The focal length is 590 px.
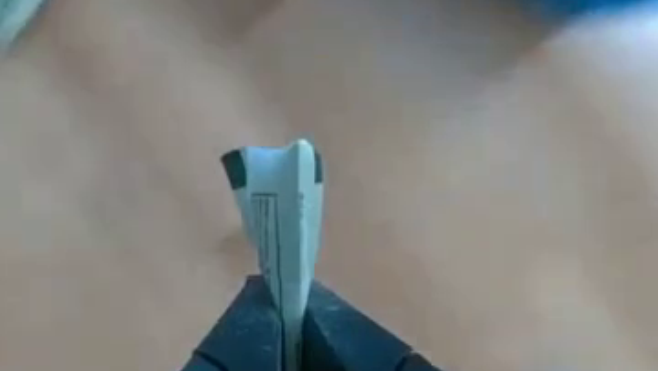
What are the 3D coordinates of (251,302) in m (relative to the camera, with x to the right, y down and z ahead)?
(-0.013, 0.019, 0.094)

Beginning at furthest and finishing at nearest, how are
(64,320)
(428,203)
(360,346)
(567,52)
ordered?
1. (567,52)
2. (428,203)
3. (64,320)
4. (360,346)

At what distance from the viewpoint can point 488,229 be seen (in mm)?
223

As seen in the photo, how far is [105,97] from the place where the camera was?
18.0 centimetres

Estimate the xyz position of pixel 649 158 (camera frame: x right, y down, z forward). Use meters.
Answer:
(0.121, -0.010, 0.248)

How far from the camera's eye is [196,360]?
0.236 ft

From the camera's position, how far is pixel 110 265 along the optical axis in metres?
0.18

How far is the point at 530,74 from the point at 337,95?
0.08m

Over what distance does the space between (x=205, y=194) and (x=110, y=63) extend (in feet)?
0.17

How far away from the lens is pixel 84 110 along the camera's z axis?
0.18 metres

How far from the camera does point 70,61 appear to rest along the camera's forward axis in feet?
0.58

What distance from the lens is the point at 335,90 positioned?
0.677ft

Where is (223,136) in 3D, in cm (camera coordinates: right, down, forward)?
(-3.5, -1.6, 19.2)

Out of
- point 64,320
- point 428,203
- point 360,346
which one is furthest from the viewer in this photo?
point 428,203

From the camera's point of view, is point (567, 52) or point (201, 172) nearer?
point (201, 172)

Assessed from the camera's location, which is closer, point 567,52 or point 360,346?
point 360,346

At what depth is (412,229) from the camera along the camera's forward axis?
21.3cm

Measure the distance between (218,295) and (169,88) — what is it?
69mm

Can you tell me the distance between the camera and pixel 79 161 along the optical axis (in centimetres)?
17.6

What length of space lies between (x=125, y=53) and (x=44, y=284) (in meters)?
0.08

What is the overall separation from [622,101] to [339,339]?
0.20m

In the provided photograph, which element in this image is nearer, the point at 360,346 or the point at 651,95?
the point at 360,346

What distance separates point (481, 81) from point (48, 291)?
6.52 inches
